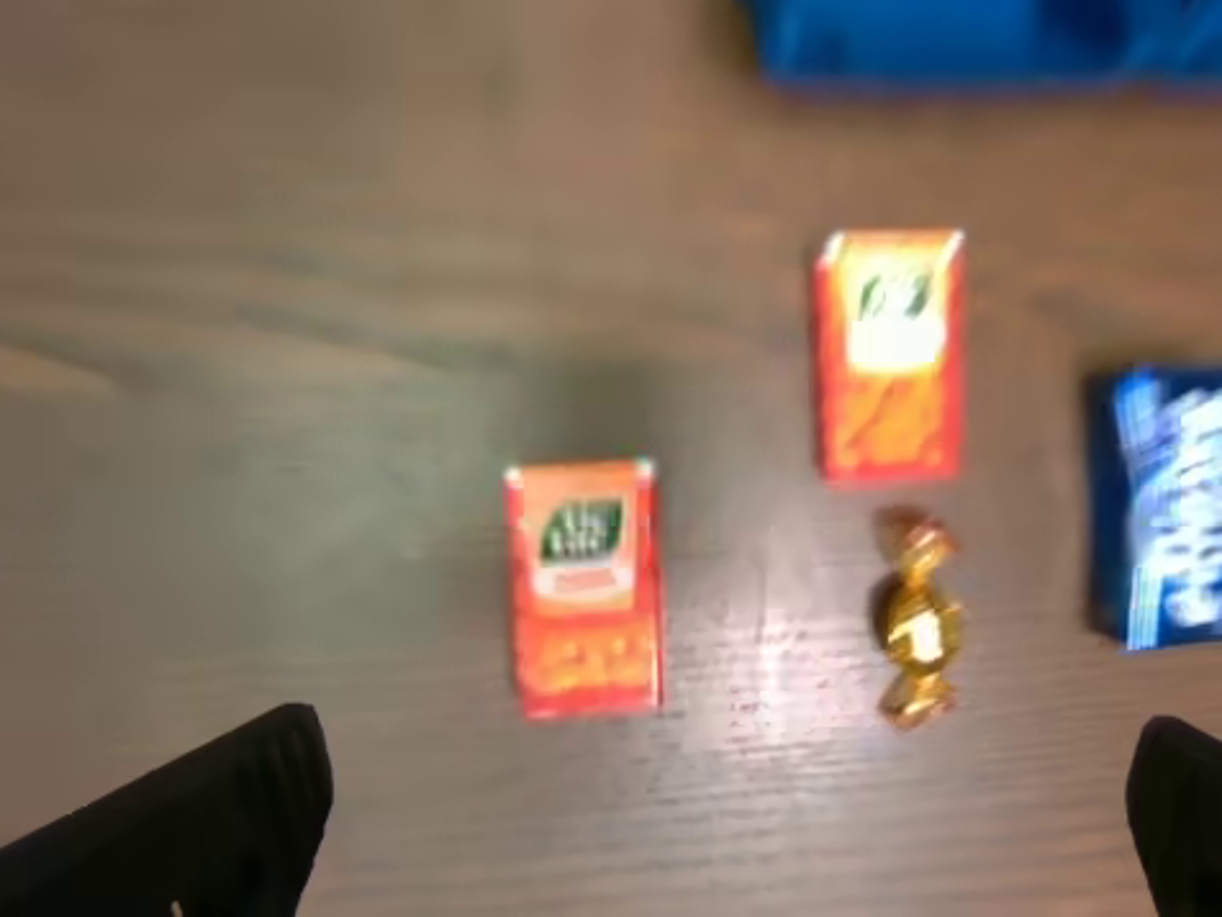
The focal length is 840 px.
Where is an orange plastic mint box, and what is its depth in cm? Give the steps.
Location: (578, 504)
Edge pixels: (579, 466), (591, 712)
Span in pixels = sqrt((591 - 579)**2 + (712 - 466)**2) = 246 px
Actual span ~ 6.4 cm
Distance from the camera = focal length * actual span / span in pixels = 840 * 6.4 / 246 = 21.9 cm
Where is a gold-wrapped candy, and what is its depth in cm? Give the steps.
Location: (920, 625)
Edge pixels: (916, 514), (923, 719)
Span in pixels = sqrt((923 - 916)**2 + (719 - 514)**2) = 205 px
Actual span ~ 5.8 cm
Distance from the camera = focal length * actual span / span in pixels = 840 * 5.8 / 205 = 23.8 cm
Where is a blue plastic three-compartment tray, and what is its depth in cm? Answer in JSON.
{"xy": [863, 39], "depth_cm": 21.1}
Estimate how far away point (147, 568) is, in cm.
20.9
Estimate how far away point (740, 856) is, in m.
0.232
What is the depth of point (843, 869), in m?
0.237
